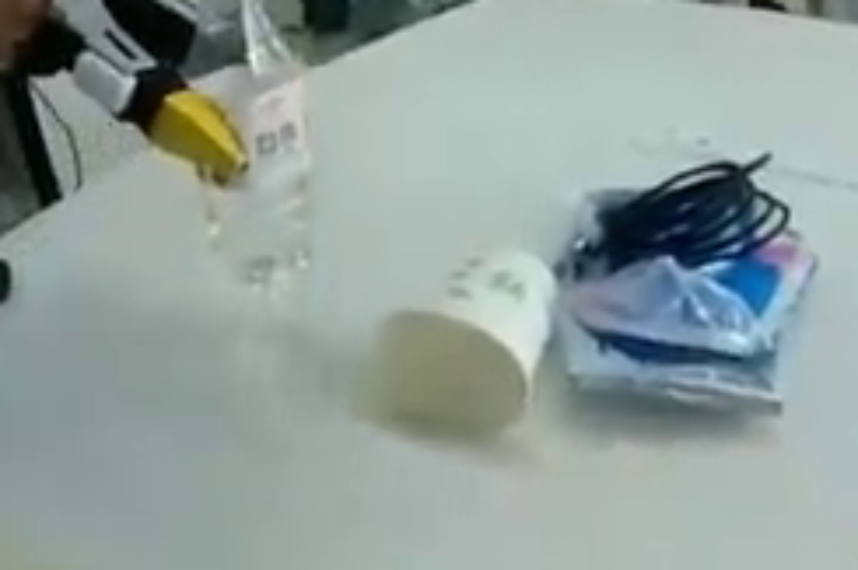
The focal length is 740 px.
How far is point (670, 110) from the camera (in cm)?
69.3
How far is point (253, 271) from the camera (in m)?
0.361
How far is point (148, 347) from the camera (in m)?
0.411
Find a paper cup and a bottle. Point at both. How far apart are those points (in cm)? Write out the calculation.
Paper cup: pixel (453, 361), depth ≈ 33.0 cm
Bottle: pixel (260, 218), depth ≈ 34.7 cm
Gap in the image plane ≈ 11.8 cm
Depth gap = 34.7 - 33.0 = 1.7 cm
Distance = √(gap in the image plane² + depth gap²) = √(11.8² + 1.7²) = 11.9 cm
